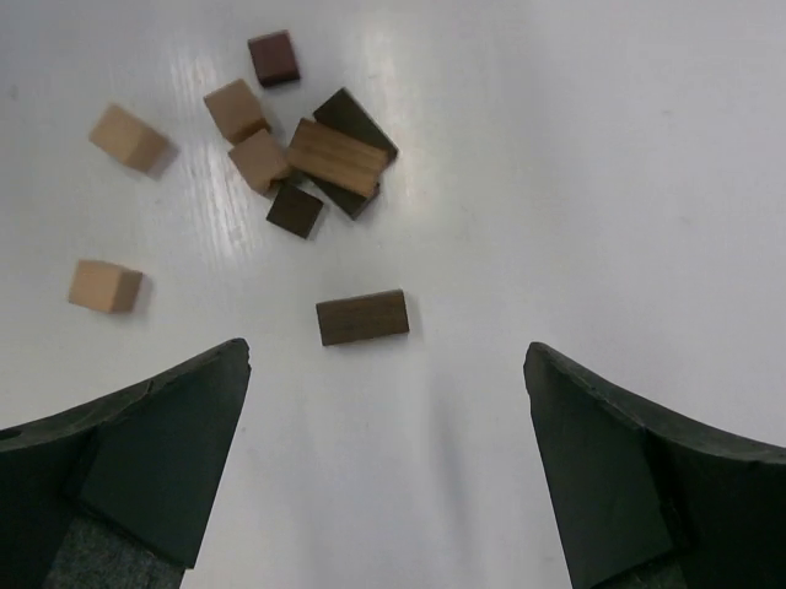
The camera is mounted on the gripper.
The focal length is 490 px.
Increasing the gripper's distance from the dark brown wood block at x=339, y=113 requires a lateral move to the right.
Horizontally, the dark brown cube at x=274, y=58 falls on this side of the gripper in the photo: left
